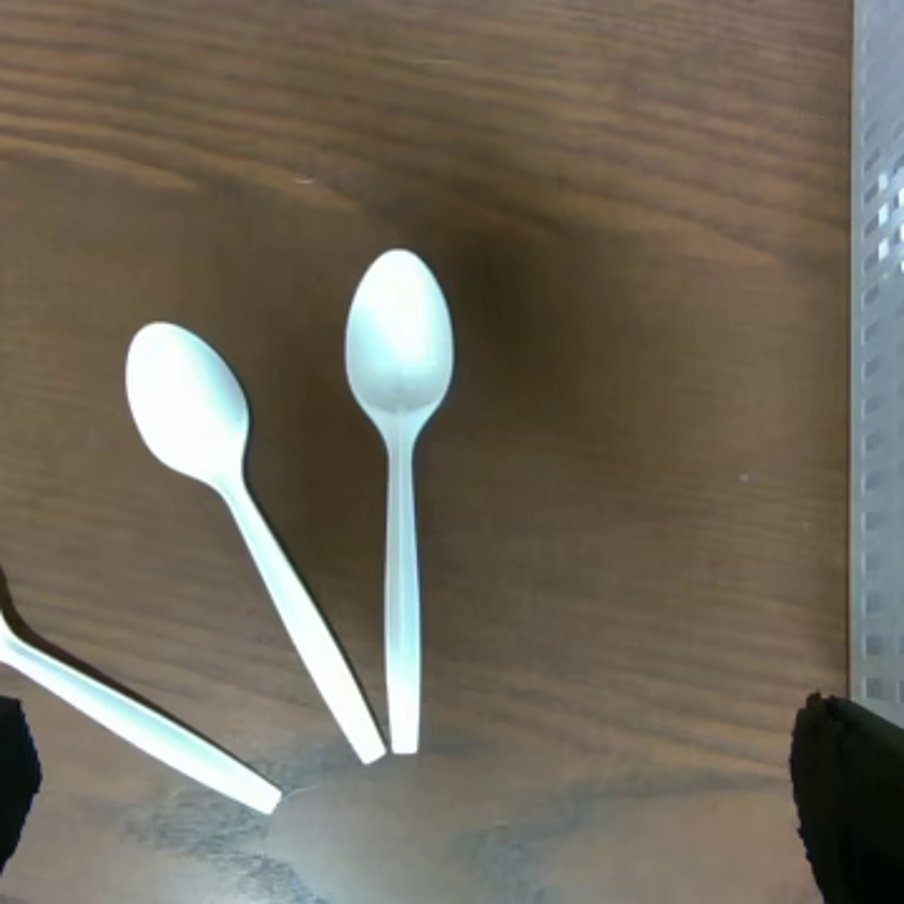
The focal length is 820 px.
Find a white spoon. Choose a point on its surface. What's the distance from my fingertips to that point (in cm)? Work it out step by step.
Where the fingertips would meet: pixel (395, 742), depth ~ 9.5 cm
White spoon: pixel (400, 327), depth ~ 28.5 cm
Ahead = object depth - fingertip depth = 28.5 - 9.5 = 19.0 cm
Right of the fingertips ~ 0.0 cm
Down from the fingertips ~ -7.7 cm
Distance = sqrt(ahead**2 + right**2 + down**2) = sqrt(19.0**2 + 0.0**2 + (-7.7)**2) = 20.5 cm
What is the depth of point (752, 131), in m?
0.32
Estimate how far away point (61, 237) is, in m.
0.30
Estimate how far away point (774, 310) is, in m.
0.30
